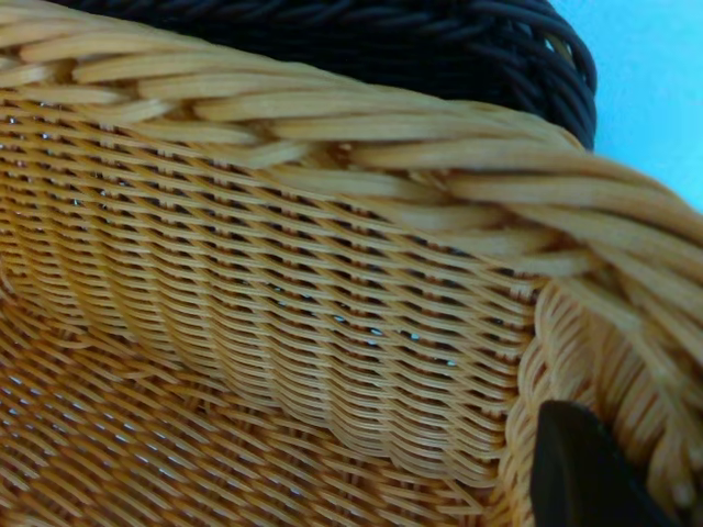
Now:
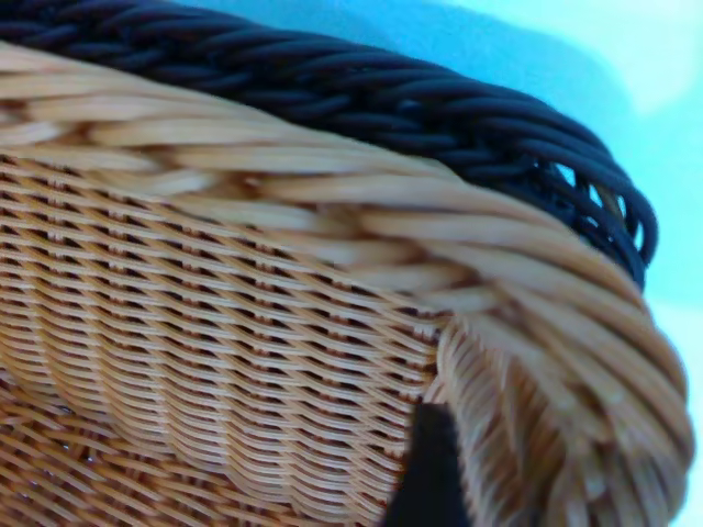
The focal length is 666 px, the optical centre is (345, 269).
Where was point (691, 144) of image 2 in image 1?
out of view
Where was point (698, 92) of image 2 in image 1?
out of view
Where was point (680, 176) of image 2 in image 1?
out of view
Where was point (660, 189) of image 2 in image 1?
out of view
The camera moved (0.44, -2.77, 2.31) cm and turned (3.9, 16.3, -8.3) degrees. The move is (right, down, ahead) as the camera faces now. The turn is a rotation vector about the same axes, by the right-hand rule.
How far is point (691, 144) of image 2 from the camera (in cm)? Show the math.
In image 1: out of view, so can't triangulate
Depth ≈ 21.5 cm
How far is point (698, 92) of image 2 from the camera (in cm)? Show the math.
In image 1: out of view, so can't triangulate
Depth ≈ 21.0 cm
